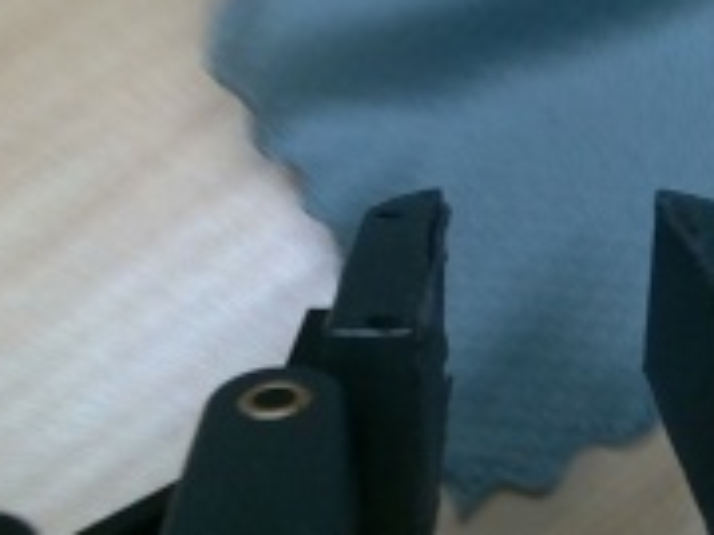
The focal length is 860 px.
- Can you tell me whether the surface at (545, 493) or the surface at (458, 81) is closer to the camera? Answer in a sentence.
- That's the surface at (545, 493).
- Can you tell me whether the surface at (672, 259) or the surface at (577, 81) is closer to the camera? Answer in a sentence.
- That's the surface at (672, 259).
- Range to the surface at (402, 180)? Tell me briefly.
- About 134 mm.
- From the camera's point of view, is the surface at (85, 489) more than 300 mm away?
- no
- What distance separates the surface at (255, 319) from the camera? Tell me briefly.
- Maybe 132 mm.
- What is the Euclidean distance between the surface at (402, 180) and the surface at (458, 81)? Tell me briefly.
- Looks like 19 mm.
